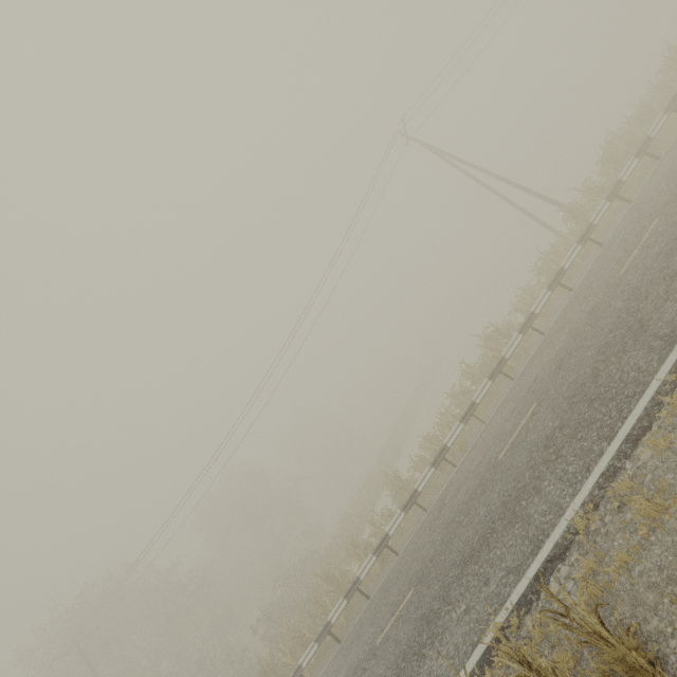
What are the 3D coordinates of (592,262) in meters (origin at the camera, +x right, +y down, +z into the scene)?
(9.24, -2.75, 12.30)

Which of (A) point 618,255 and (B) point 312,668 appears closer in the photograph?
(A) point 618,255

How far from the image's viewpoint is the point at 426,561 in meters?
9.24

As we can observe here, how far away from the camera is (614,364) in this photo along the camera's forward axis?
6.66 m

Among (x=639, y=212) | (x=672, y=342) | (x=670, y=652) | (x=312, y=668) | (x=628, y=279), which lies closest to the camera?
(x=670, y=652)

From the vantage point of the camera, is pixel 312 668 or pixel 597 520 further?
pixel 312 668

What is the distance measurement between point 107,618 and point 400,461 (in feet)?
94.4

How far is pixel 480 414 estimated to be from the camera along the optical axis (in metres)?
14.2

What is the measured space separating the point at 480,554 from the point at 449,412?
8.44 m

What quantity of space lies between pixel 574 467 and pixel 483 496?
3037 mm

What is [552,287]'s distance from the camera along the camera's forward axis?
12805 mm

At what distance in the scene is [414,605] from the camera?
27.1ft

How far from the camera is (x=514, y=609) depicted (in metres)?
5.20

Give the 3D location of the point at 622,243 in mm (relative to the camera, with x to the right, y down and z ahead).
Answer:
(8620, -2873, 10273)

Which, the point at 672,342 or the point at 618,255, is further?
the point at 618,255

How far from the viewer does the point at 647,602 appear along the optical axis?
364 centimetres

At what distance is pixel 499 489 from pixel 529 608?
2.94m

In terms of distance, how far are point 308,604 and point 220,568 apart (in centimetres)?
3113

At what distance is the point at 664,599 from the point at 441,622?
4.57 meters

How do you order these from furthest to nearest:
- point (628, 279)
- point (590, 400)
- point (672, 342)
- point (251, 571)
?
point (251, 571)
point (628, 279)
point (590, 400)
point (672, 342)

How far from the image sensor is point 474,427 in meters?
14.2
